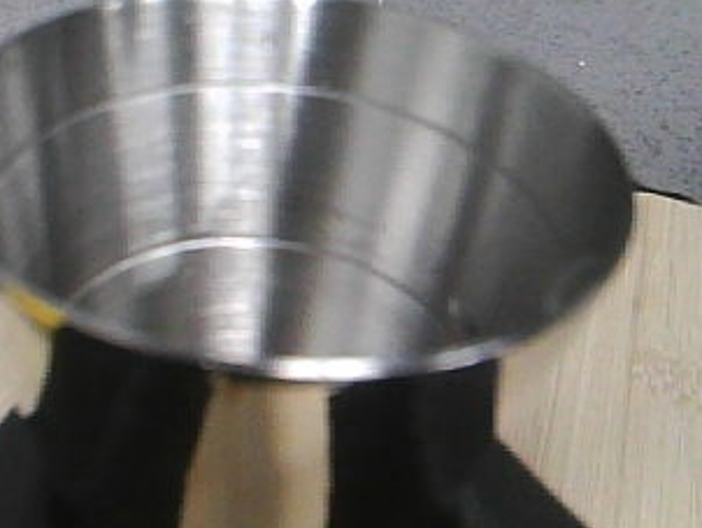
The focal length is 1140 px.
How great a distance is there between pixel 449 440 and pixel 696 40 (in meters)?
0.463

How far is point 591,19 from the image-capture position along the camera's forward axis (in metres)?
0.510

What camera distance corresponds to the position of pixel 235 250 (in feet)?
0.337

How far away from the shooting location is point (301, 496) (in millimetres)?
78

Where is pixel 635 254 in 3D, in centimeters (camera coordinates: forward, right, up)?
(33.8, 8.0, 0.3)

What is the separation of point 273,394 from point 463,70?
38 mm

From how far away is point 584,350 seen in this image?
30.1 cm

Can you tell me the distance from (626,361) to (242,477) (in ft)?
0.775

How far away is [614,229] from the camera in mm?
85

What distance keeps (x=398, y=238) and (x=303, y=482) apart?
0.131ft

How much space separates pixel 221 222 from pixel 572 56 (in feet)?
1.309

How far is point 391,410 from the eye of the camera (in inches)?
2.75

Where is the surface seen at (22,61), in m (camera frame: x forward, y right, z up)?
(0.090, -0.027, 0.016)

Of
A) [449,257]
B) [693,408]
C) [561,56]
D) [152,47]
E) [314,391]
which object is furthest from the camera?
[561,56]

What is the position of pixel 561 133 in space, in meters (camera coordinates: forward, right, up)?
(0.098, 0.018, 0.011)

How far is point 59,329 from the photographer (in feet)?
0.222

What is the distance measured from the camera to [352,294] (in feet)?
0.378

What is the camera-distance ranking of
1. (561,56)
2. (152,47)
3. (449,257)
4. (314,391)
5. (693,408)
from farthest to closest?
1. (561,56)
2. (693,408)
3. (449,257)
4. (152,47)
5. (314,391)

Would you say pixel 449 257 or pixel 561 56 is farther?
pixel 561 56

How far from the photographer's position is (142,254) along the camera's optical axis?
99mm

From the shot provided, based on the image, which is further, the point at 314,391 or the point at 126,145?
the point at 126,145

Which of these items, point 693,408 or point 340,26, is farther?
point 693,408
